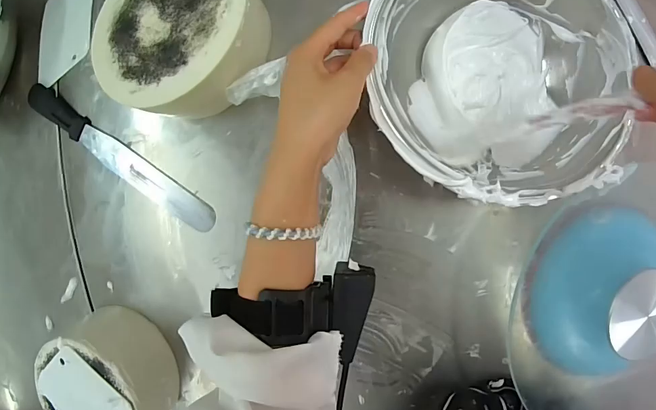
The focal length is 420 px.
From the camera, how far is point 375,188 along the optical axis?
391mm

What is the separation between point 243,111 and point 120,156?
145 millimetres

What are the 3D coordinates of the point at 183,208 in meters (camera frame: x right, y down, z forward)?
(-0.150, -0.001, 0.412)

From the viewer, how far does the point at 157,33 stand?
0.302m

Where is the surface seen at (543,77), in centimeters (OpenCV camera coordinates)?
(20.2, -13.4, 35.9)

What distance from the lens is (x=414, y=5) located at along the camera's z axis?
33.2 centimetres

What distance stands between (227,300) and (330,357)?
81 millimetres

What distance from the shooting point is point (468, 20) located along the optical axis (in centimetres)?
34.8

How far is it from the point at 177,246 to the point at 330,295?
0.689 feet

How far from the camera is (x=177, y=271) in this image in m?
0.416

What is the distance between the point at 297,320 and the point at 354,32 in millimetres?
212

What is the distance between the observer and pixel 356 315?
285 millimetres

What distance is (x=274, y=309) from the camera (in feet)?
0.832

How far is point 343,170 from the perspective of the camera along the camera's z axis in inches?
14.63

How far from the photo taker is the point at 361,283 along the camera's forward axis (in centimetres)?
28.3

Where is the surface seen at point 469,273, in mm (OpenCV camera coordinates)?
(140, 67, 392)
